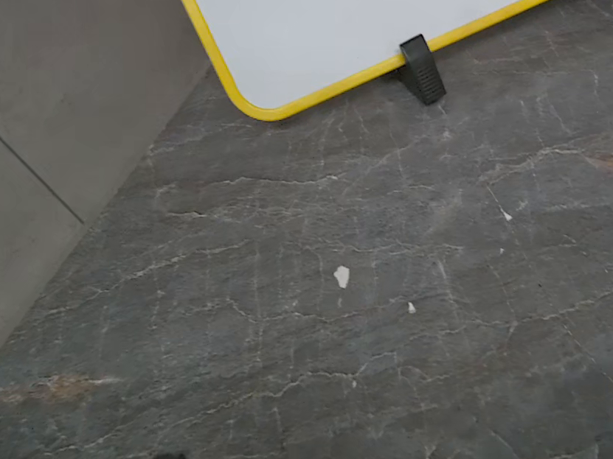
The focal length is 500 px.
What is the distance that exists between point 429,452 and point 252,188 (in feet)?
0.497

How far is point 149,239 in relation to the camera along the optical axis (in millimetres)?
263

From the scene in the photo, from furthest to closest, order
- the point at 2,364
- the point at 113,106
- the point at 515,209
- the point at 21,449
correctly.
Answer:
1. the point at 113,106
2. the point at 2,364
3. the point at 21,449
4. the point at 515,209

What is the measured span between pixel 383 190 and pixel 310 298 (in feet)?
0.190

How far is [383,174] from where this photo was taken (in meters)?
0.230

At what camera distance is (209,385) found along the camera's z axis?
195 millimetres

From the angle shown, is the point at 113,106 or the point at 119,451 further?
the point at 113,106

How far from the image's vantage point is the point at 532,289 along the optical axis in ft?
0.539

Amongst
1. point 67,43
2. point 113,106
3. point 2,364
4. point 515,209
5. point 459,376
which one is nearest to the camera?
point 459,376

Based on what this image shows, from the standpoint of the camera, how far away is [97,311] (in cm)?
24.4

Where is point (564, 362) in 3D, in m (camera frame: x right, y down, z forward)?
(0.082, 0.040, 0.144)

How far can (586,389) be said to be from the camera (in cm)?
13.7

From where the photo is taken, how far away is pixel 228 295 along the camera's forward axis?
22.0 cm

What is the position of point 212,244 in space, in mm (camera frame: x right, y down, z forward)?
(-39, 6, 243)

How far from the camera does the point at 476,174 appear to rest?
20.8 cm

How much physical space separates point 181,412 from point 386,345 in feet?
0.248

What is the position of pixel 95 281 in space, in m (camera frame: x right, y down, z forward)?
(-0.091, 0.022, 0.258)

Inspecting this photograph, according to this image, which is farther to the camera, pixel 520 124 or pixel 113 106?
pixel 113 106

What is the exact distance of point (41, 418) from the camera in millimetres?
217

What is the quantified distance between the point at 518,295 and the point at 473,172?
0.211ft

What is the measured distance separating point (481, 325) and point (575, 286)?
36 millimetres

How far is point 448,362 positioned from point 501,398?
0.070 feet

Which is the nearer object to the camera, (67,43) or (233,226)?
(233,226)
